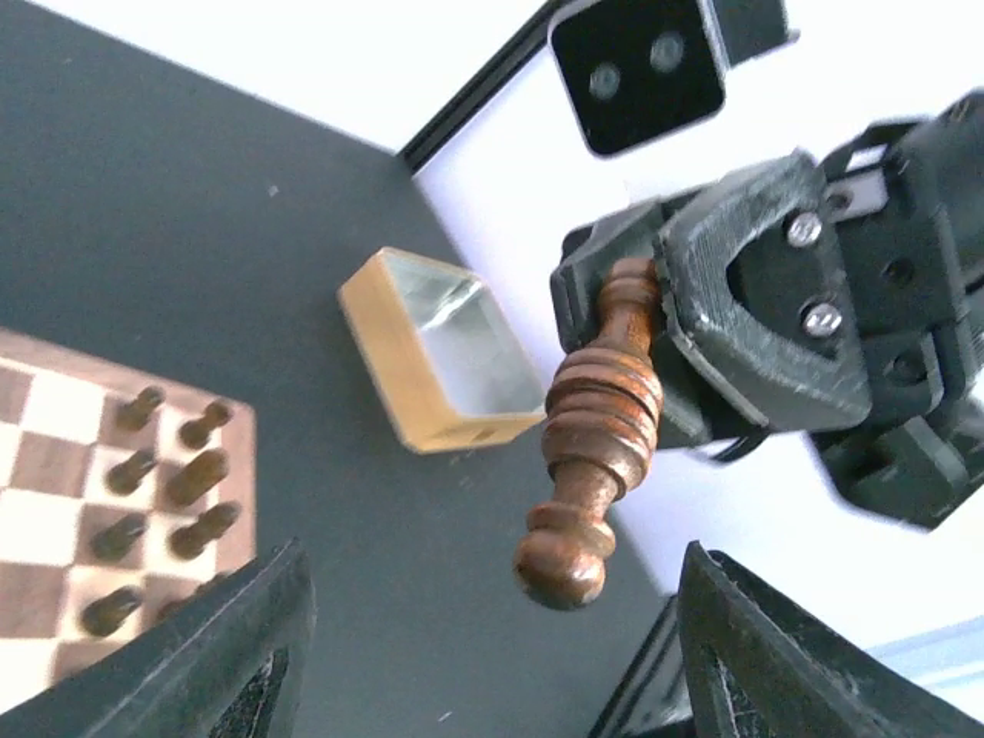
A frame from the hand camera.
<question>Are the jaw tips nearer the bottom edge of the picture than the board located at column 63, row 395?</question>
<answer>Yes.</answer>
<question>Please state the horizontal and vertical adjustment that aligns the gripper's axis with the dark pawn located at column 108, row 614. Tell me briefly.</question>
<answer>It's 0.157 m left and 0.120 m down.</answer>
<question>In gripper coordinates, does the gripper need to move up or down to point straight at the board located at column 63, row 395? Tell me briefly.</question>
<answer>Move down.</answer>
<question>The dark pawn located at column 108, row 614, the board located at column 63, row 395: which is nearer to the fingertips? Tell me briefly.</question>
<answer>Go with the dark pawn.</answer>
